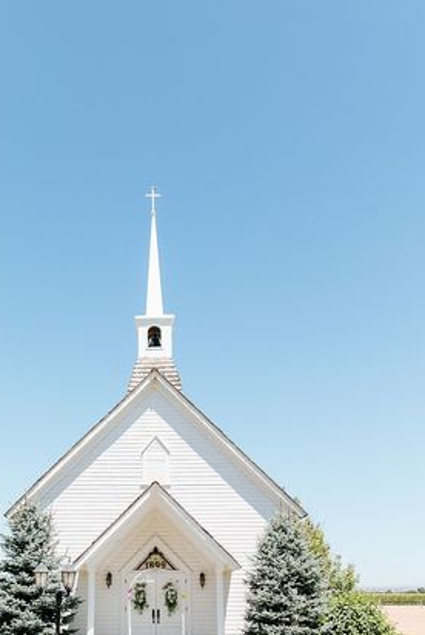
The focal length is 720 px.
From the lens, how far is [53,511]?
2453 cm

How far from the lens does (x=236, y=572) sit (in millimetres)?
24383

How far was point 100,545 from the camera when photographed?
72.6 feet

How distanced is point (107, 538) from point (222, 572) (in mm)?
3983

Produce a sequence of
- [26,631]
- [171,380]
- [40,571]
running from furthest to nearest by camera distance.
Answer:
[171,380] → [26,631] → [40,571]

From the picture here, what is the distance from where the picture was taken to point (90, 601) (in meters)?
22.0

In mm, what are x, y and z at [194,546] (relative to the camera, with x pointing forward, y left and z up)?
(23912, 608, -7752)

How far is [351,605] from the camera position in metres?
23.5

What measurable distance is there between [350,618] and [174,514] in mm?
6433

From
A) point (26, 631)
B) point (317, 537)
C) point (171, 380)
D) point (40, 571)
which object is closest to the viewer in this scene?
point (40, 571)

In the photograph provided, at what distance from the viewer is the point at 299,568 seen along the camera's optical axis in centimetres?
2287

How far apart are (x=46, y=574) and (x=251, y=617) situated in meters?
12.4

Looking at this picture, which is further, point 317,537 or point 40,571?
point 317,537

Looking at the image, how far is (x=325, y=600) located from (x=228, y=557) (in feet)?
11.5

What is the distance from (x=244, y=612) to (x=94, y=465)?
711 cm

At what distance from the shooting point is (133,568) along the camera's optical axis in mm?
23723

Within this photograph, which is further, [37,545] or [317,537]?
[317,537]

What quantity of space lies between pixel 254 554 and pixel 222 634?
286 centimetres

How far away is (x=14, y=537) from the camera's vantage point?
22625mm

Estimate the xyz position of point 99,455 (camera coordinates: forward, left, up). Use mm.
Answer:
(25438, 4063, -5041)

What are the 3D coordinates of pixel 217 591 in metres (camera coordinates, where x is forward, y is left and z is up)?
(22.74, -0.16, -8.79)

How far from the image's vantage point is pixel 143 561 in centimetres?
2372

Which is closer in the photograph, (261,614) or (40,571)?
(40,571)
